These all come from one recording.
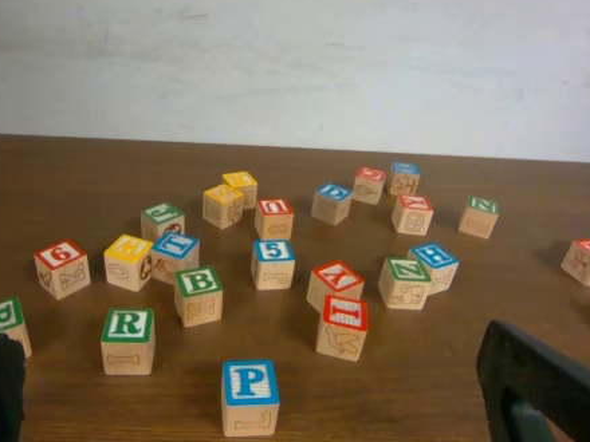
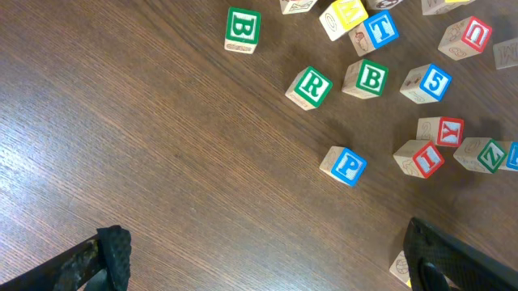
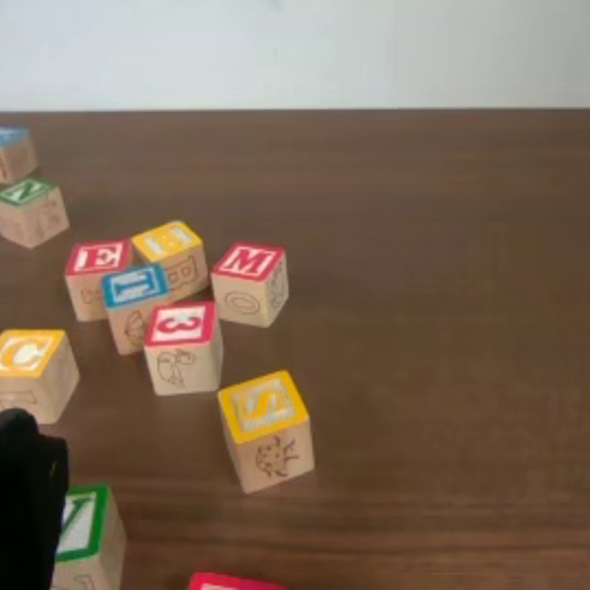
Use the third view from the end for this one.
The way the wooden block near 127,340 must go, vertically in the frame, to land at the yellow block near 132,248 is up.
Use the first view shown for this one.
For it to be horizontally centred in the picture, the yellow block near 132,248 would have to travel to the right.
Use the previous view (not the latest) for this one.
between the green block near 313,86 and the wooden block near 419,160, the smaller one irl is the green block.
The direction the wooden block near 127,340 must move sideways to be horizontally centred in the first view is right.
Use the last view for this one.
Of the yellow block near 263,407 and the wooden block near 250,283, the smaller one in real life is the yellow block.
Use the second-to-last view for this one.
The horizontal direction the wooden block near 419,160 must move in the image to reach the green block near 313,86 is left.
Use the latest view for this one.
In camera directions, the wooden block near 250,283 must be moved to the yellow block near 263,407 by 0.021 m right, 0.041 m down and 0.079 m back.
